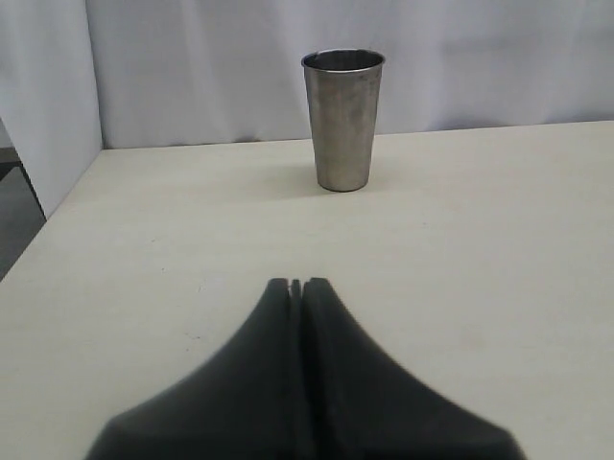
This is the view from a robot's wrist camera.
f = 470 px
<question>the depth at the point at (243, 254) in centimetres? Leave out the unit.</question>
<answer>45.4</answer>
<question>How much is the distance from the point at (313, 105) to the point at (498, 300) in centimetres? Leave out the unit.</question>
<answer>26.9</answer>
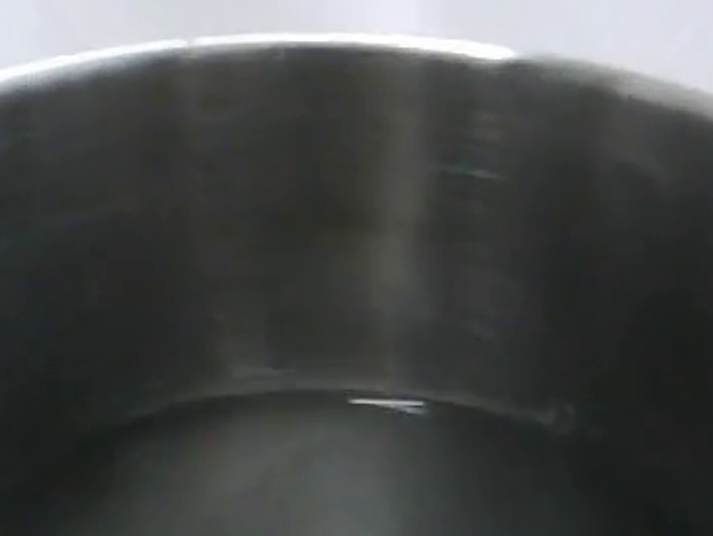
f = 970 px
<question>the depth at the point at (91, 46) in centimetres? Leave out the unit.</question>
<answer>35.6</answer>
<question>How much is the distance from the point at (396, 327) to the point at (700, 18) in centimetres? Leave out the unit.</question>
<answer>47.2</answer>
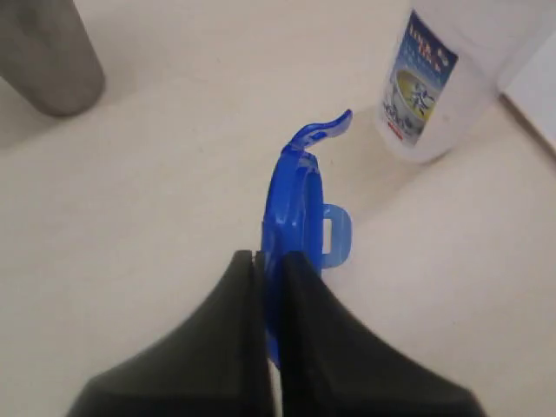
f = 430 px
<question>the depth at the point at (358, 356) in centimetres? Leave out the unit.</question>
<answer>6.7</answer>
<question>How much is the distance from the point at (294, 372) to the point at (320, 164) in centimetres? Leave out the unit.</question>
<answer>27.6</answer>
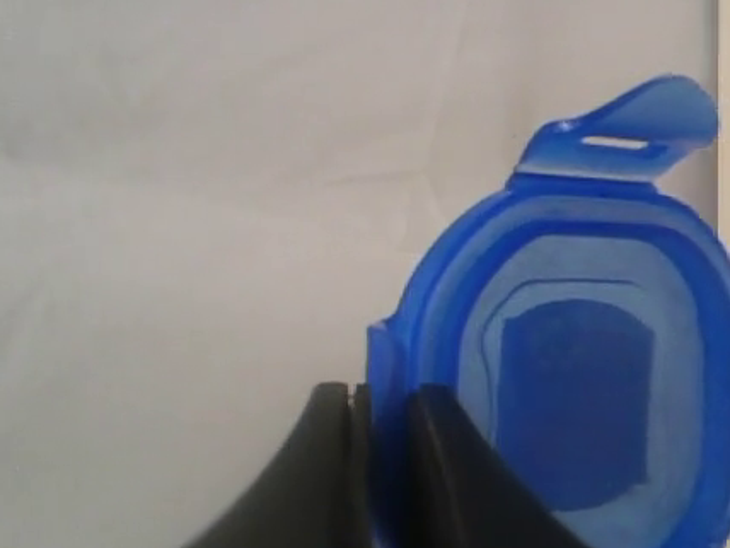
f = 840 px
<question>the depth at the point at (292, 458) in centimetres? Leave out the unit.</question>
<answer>9.3</answer>
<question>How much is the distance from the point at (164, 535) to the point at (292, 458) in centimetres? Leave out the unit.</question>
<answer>34.1</answer>
